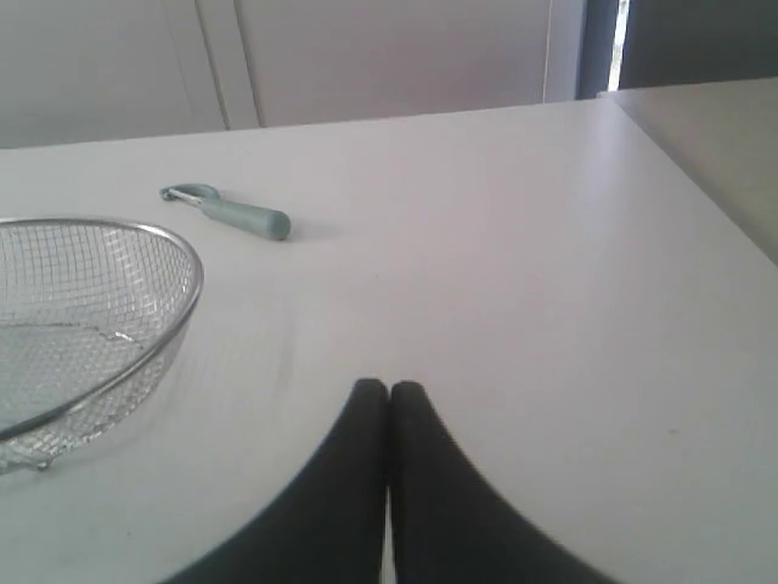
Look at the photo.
In order to align with the teal-handled metal peeler, should the arm translate left or right?
A) left B) right
A)
would 20 centimeters of forward travel leave the gripper short of the teal-handled metal peeler
A) No B) Yes
B)
